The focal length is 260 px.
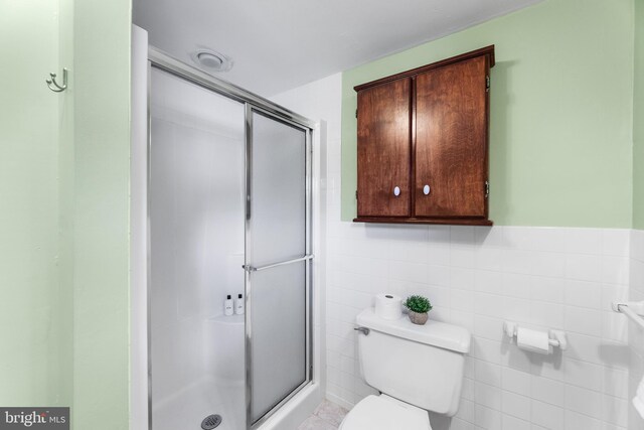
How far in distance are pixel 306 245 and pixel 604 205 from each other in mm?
1445

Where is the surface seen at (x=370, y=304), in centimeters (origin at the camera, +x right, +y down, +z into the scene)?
(30, 54, 158)

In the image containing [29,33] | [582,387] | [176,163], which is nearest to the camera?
[29,33]

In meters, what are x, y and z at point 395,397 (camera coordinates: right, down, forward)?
(0.36, 0.89, 1.28)

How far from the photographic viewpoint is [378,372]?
52.2 inches

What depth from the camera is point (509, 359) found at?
1204 mm

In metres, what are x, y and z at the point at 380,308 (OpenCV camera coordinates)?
(0.31, 0.50, 1.38)

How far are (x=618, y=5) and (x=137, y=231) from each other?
199cm

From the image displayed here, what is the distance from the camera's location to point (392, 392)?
50.6 inches

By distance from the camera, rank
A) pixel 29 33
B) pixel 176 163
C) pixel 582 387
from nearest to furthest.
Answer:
pixel 29 33 < pixel 582 387 < pixel 176 163

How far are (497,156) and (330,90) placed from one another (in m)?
1.09

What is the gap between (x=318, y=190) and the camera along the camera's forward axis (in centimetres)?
173

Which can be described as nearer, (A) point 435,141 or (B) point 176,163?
(A) point 435,141

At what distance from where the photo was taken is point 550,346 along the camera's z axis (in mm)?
1079

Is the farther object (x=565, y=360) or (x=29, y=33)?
(x=565, y=360)

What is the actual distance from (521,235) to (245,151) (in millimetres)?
1392

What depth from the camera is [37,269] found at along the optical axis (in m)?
0.77

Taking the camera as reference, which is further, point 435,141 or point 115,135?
point 435,141

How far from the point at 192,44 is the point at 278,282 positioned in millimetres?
1421

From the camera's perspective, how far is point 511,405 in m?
1.20

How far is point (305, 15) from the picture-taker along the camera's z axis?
3.99 ft

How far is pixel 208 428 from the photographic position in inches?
61.1

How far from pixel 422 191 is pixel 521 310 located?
0.69 m
